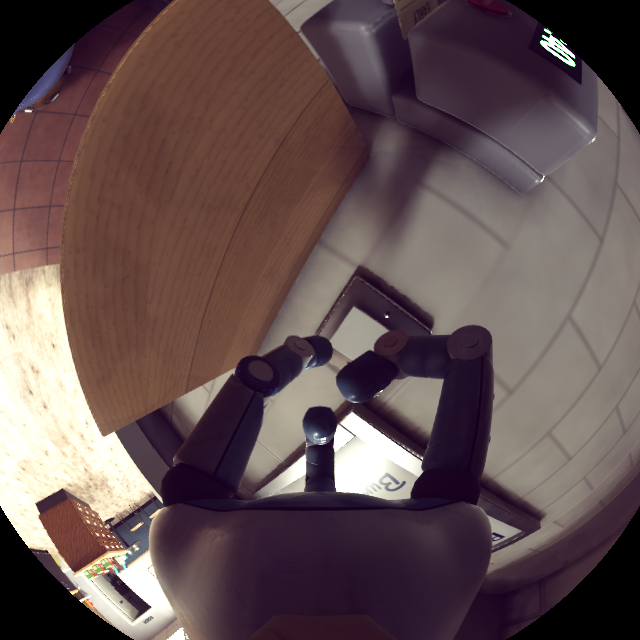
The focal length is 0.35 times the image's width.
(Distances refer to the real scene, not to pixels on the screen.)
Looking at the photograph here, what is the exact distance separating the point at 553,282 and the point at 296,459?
1.200 ft

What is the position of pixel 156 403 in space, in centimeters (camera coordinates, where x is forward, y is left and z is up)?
(13.6, 13.1, -6.7)

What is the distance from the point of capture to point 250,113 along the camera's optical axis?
0.06 meters

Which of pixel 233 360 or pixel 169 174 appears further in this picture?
pixel 233 360

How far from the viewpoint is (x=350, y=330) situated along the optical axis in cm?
19.5

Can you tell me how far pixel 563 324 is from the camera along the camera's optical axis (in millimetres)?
123

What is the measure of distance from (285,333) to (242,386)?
0.18 meters

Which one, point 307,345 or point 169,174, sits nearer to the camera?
point 169,174

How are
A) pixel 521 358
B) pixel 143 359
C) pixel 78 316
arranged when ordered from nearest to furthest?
pixel 78 316, pixel 143 359, pixel 521 358

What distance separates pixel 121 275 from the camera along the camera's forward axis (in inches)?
2.60

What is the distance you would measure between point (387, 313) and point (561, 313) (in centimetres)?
18.5

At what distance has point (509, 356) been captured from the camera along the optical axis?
0.15 meters

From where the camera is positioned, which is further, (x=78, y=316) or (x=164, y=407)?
(x=164, y=407)

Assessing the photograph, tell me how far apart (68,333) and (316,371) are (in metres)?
0.22

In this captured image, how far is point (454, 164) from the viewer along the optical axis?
14.1 cm

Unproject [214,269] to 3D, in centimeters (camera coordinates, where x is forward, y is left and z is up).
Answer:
(11.8, 6.1, 2.9)

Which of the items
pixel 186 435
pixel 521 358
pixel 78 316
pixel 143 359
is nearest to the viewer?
pixel 78 316

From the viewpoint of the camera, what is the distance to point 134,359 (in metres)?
0.10

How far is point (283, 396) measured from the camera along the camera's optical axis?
26.7 cm

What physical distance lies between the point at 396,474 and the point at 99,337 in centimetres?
30.5

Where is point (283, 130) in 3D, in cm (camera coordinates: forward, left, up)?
(8.4, 1.9, 9.6)

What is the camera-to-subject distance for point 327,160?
0.13 meters
